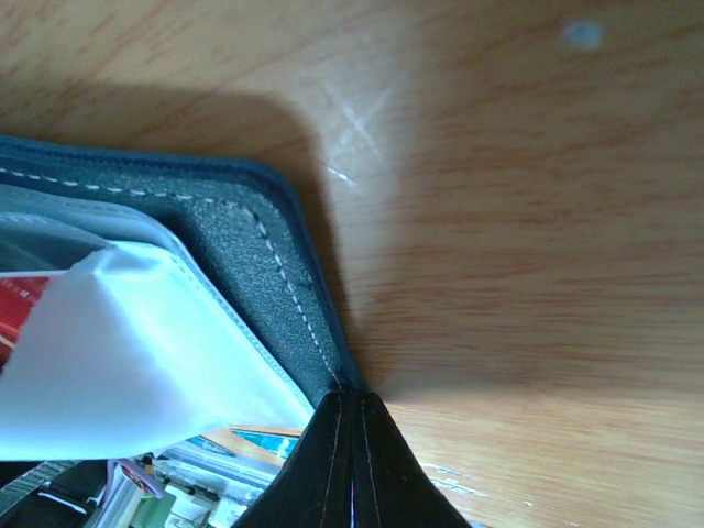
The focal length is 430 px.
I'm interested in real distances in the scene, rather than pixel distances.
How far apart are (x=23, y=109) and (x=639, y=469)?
11.3 cm

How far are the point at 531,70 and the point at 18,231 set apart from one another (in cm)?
7.7

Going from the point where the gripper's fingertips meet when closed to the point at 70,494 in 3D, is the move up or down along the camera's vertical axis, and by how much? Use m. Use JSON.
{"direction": "down", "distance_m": 0.223}

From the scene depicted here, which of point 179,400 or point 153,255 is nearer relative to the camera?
point 153,255

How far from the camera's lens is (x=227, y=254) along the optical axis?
6.0 cm

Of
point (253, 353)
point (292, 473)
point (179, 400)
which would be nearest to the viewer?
point (292, 473)

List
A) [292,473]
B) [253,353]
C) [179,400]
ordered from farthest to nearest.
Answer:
[179,400] → [253,353] → [292,473]

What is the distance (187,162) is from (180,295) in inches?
1.22

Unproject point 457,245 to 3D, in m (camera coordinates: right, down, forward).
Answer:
(0.012, -0.002, 0.046)

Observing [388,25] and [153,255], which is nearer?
[388,25]

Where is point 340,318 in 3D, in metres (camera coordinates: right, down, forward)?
(-0.001, 0.009, 0.070)

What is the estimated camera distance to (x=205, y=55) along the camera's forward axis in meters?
0.037

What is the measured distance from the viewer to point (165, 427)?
10.8 cm

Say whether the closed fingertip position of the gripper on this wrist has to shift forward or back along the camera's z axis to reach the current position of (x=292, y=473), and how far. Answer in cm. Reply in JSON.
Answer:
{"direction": "back", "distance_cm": 3.5}

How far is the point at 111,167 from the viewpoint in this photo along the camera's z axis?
5.1 cm

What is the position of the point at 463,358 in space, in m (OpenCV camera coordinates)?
(0.018, 0.015, 0.067)

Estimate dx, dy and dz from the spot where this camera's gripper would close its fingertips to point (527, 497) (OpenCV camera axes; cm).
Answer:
(5.1, 3.5, 2.9)

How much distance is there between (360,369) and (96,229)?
5.2 cm

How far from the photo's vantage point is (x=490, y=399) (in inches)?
3.00

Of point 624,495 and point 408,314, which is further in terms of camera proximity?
point 624,495

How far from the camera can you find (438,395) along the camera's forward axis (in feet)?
0.272

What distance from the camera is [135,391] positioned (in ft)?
0.311

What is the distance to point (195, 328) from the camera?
8.2 cm

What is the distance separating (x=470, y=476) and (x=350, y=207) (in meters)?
0.111

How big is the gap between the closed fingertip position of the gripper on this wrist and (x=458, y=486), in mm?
73

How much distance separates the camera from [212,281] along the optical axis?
0.067 meters
